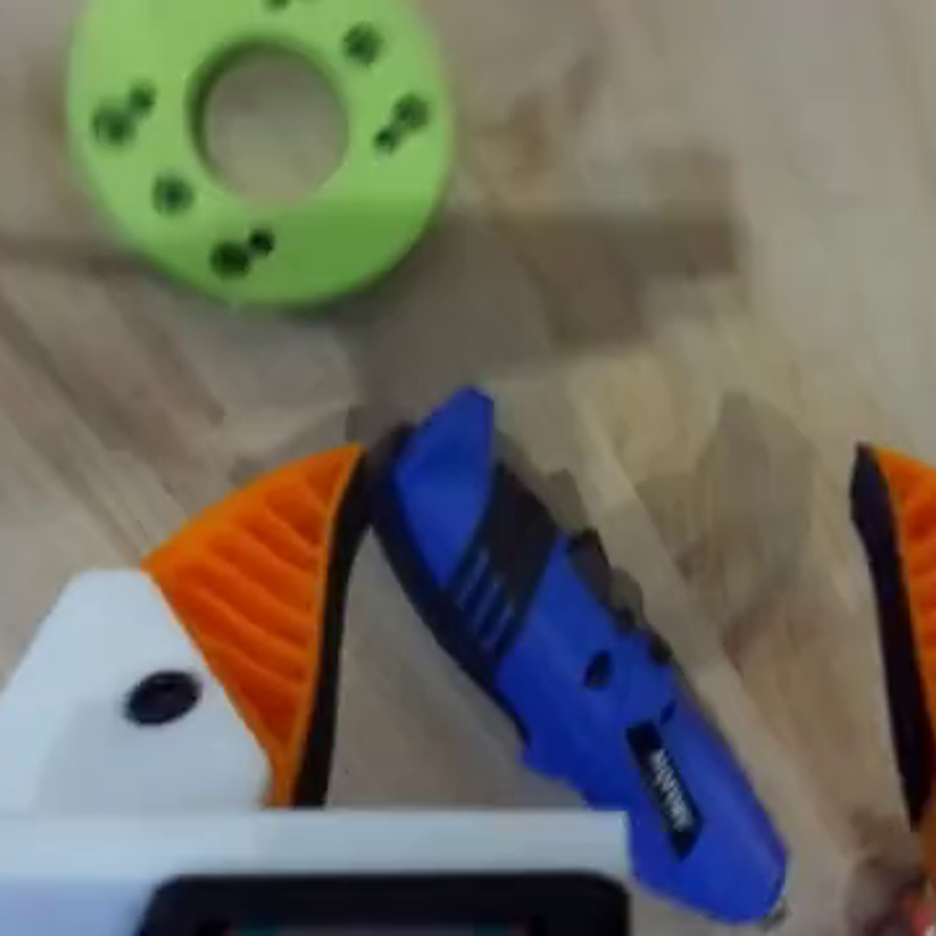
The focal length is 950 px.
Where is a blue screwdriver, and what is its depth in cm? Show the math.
Pixel: (557, 661)
Opposite edges: (515, 726), (648, 627)
Size in pixels = √((648 − 515)² + (726 − 627)²) = 166 px
True size ≈ 4.9 cm
Depth = focal length × true size ÷ size in pixels = 950 × 4.9 ÷ 166 = 28.0 cm
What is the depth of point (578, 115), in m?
0.270
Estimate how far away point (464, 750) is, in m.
0.308
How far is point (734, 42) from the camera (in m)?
0.278
